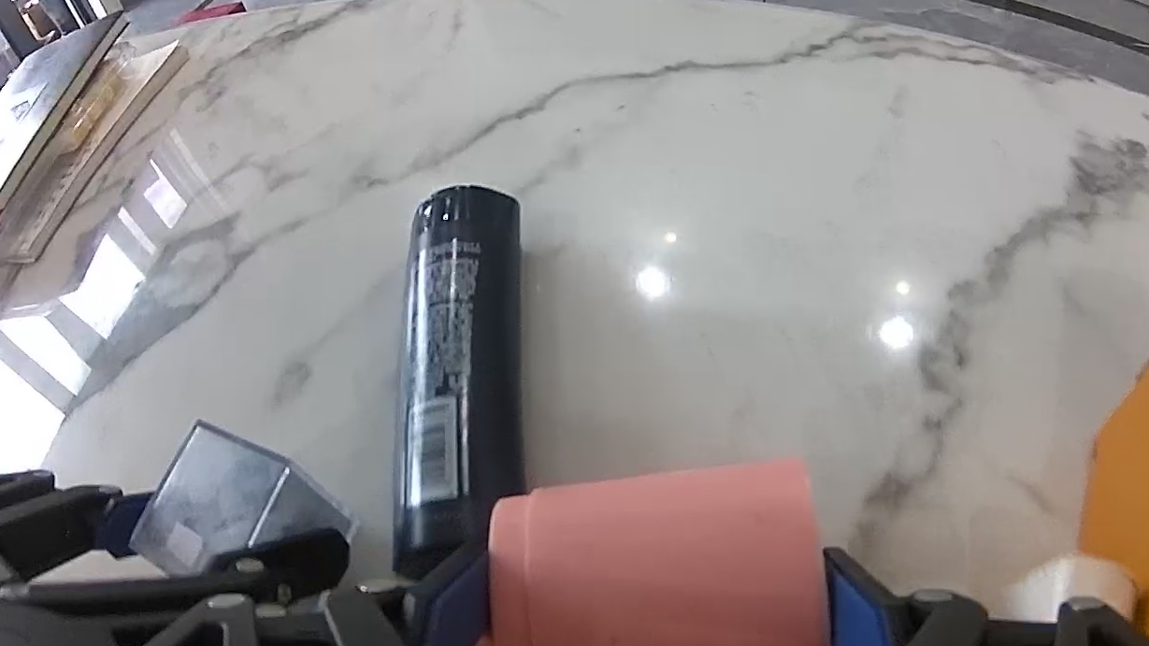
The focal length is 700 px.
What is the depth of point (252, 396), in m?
0.234
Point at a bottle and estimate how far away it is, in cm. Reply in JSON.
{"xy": [458, 453], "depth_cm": 17.9}
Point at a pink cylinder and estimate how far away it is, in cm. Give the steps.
Position in the image: (670, 583)
Endpoints: (491, 606), (823, 570)
Size in the image = √((823 − 491)² + (606 − 570)²) = 334 px
Actual size ≈ 6.6 cm
Depth = focal length × actual size ÷ size in the image = 700 × 6.6 ÷ 334 = 13.8 cm
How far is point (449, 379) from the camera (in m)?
0.191
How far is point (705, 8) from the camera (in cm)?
33.3
